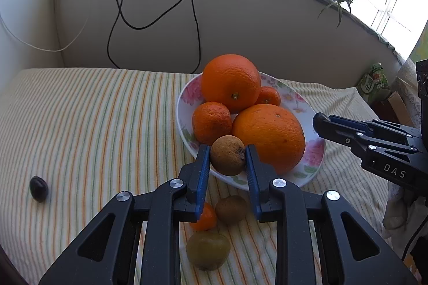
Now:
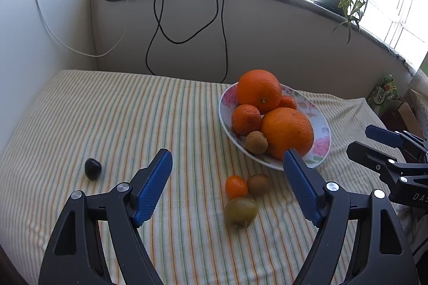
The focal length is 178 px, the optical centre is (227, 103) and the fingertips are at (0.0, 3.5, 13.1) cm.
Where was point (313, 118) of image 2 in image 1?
[301, 114]
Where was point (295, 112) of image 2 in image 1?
[280, 111]
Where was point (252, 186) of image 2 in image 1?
[223, 213]
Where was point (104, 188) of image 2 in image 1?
[51, 212]
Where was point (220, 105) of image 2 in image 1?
[179, 103]
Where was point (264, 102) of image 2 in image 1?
[236, 98]
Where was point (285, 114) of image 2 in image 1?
[266, 115]
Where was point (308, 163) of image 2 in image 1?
[298, 177]
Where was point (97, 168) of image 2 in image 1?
[41, 188]
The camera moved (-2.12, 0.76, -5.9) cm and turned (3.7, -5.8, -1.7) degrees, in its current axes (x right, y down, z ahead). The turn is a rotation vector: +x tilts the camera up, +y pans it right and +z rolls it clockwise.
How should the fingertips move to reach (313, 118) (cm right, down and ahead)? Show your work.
In image 1: (301, 114)
Lens distortion: small
Without the rotation = (301, 114) rotated by (-3.7, 5.8, 1.7) degrees = (323, 129)
Parallax in y = 129 - 118 = 11 px
Pixels from centre = 129 - 103 = 26 px
Depth = (focal length * move down - pixels from centre * move ahead) / parallax = (178 * 0.76 - 26 * (-5.9)) / 11 = (135.28 - (-153.4)) / 11 = 288.68 / 11 = 26.2 cm
Right of the camera ~ 13.7 cm
Down from the camera ~ 2.3 cm
From the fingertips = (right, down, depth) - fingertips = (13.7, 2.3, 26.2) - (0.0, 3.5, 13.1) = (13.7, -1.2, 13.1) cm
Between the fingers? no
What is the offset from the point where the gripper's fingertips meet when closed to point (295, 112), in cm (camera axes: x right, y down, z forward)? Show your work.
In image 1: (280, 111)
Lens distortion: small
Without the rotation = (280, 111) rotated by (-3.7, 5.8, 1.7) degrees = (300, 125)
Parallax in y = 125 - 112 = 13 px
Pixels from centre = 125 - 103 = 22 px
Depth = (focal length * move down - pixels from centre * move ahead) / parallax = (178 * 0.76 - 22 * (-5.9)) / 13 = (135.28 - (-129.8)) / 13 = 265.08 / 13 = 20.4 cm
Right of the camera ~ 8.2 cm
Down from the camera ~ 1.1 cm
From the fingertips = (right, down, depth) - fingertips = (8.2, 1.1, 20.4) - (0.0, 3.5, 13.1) = (8.2, -2.4, 7.3) cm
Between the fingers? no
